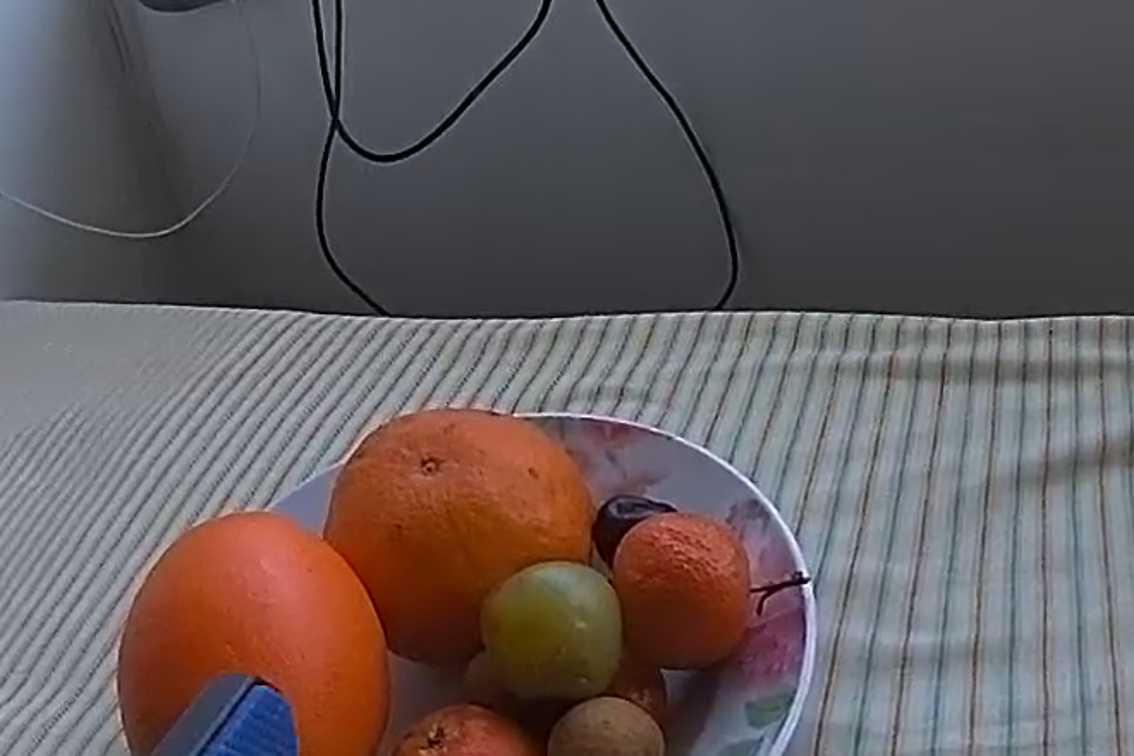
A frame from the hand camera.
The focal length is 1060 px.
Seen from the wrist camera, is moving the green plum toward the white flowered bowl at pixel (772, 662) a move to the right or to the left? right
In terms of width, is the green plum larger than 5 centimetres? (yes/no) no
